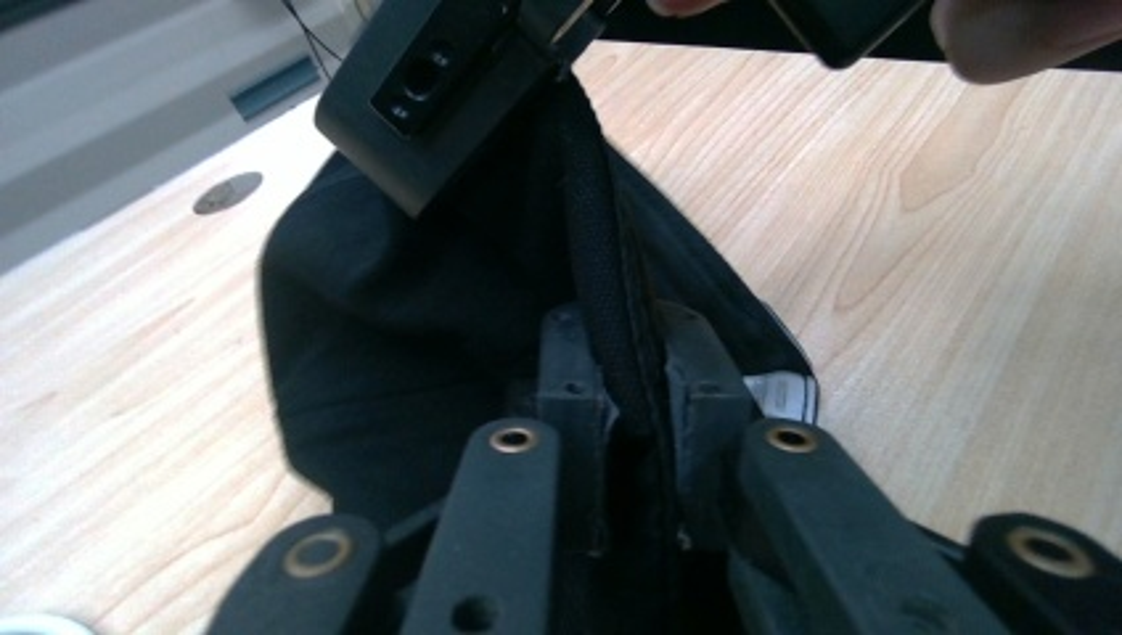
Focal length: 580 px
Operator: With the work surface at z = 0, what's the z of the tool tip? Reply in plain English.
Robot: To bring its tips level with the work surface, the hand must descend 6.8 cm.
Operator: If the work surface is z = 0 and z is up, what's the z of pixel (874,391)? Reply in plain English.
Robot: Pixel (874,391) is 0.0 cm above the work surface.
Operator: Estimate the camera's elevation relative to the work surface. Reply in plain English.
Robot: The lens's height over the work surface is 14.7 cm.
